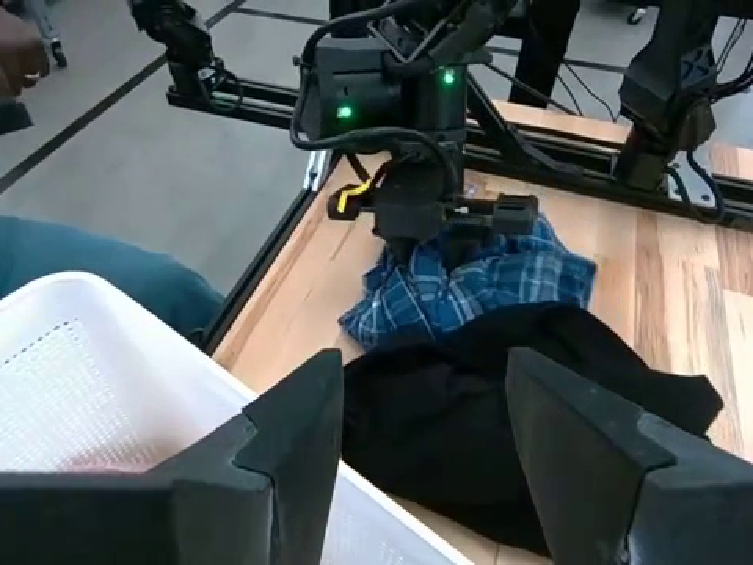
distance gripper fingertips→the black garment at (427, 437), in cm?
28 centimeters
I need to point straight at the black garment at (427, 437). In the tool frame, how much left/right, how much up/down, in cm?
right by 3 centimeters, down by 18 centimeters
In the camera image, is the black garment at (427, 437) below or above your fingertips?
below
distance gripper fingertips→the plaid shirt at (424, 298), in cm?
32 centimeters
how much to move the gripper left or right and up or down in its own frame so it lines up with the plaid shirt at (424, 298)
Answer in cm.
right by 3 centimeters, down by 10 centimeters
